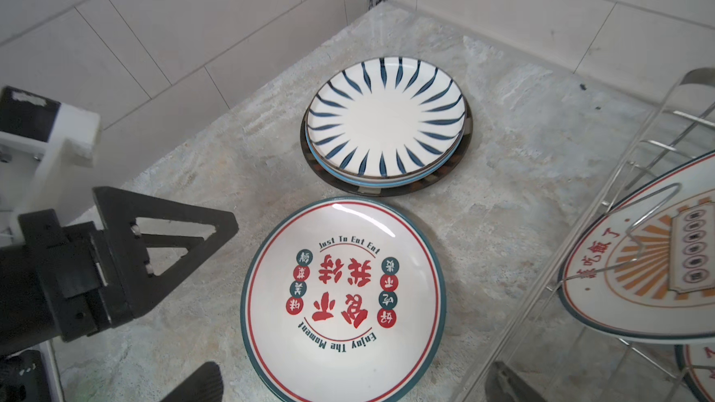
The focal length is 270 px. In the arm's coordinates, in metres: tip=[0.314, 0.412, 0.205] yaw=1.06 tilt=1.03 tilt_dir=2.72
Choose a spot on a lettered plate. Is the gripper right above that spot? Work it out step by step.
Lettered plate: at (342, 293)
Going straight down, the gripper lands at: (371, 393)
Gap right in the image ≈ -0.024 m
Gap up in the image ≈ 0.083 m
Image right, in the arm's axes = (cos(yaw), sin(yaw)) = (cos(1.06), sin(1.06)) = (0.489, 0.872)
Image up, in the arm's axes = (-sin(yaw), cos(yaw)) = (-0.872, 0.489)
Move = gap right × image right + gap up × image up = -0.024 × (0.489, 0.872) + 0.083 × (-0.872, 0.489) = (-0.084, 0.020) m
Target = tip + move = (0.314, 0.412) + (-0.084, 0.020) = (0.230, 0.432) m
Distance to move = √((-0.084)² + 0.020²) = 0.086 m
Lined up (within 0.02 m)? 0.086 ≥ 0.02, so no
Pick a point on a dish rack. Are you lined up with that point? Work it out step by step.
Dish rack: at (608, 380)
Going straight down, the gripper lands at: (371, 393)
Gap right in the image ≈ 0.199 m
Gap up in the image ≈ 0.007 m
Image right, in the arm's axes = (cos(yaw), sin(yaw)) = (cos(1.06), sin(1.06)) = (0.489, 0.872)
Image up, in the arm's axes = (-sin(yaw), cos(yaw)) = (-0.872, 0.489)
Move = gap right × image right + gap up × image up = 0.199 × (0.489, 0.872) + 0.007 × (-0.872, 0.489) = (0.091, 0.177) m
Target = tip + move = (0.314, 0.412) + (0.091, 0.177) = (0.405, 0.589) m
Distance to move = √(0.091² + 0.177²) = 0.199 m
Lined up (within 0.02 m)? 0.199 ≥ 0.02, so no
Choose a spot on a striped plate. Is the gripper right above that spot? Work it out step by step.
Striped plate: at (386, 114)
Going straight down, the gripper lands at: (371, 393)
Gap right in the image ≈ 0.040 m
Gap up in the image ≈ 0.300 m
Image right, in the arm's axes = (cos(yaw), sin(yaw)) = (cos(1.06), sin(1.06)) = (0.489, 0.872)
Image up, in the arm's axes = (-sin(yaw), cos(yaw)) = (-0.872, 0.489)
Move = gap right × image right + gap up × image up = 0.040 × (0.489, 0.872) + 0.300 × (-0.872, 0.489) = (-0.242, 0.182) m
Target = tip + move = (0.314, 0.412) + (-0.242, 0.182) = (0.072, 0.594) m
Distance to move = √((-0.242)² + 0.182²) = 0.303 m
Lined up (within 0.02 m)? 0.303 ≥ 0.02, so no
